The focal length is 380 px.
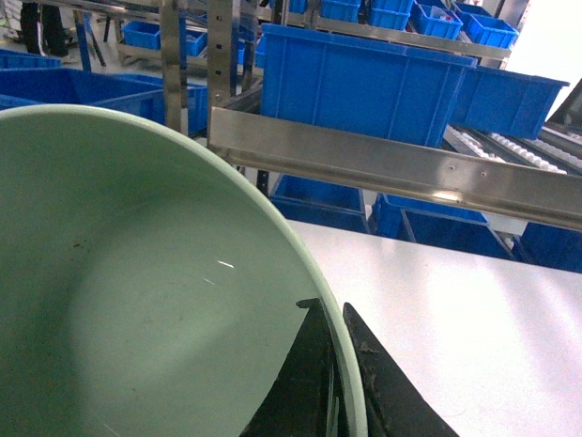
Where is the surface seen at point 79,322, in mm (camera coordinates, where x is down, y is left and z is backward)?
(32, 65, -116)

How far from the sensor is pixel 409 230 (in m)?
1.259

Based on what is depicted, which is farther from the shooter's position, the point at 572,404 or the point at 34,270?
the point at 572,404

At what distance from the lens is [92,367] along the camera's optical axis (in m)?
0.114

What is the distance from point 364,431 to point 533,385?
1.881 ft

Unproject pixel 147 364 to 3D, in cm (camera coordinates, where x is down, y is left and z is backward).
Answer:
(4.5, 4.4, -11.6)

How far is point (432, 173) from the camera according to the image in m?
0.684

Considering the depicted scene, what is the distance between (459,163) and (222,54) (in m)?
0.500

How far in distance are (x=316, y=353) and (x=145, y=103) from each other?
102.6 centimetres

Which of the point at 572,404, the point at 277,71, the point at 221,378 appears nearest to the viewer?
the point at 221,378

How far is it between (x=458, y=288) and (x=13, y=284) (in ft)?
2.210

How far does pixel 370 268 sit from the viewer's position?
669mm

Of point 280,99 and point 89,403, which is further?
point 280,99

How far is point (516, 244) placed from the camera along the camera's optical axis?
1247 millimetres

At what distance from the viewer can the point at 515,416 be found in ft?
1.506

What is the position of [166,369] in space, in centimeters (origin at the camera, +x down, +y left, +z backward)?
(4.7, 3.8, -11.5)

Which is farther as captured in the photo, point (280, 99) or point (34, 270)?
point (280, 99)

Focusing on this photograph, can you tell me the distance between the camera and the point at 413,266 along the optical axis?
0.691m

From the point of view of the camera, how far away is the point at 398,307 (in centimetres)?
59.9

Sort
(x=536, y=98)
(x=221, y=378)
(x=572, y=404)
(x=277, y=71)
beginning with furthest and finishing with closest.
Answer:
(x=536, y=98) → (x=277, y=71) → (x=572, y=404) → (x=221, y=378)

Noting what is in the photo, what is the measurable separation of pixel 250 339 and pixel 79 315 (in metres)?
0.055

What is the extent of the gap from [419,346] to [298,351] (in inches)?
20.52

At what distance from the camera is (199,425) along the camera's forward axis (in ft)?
0.357
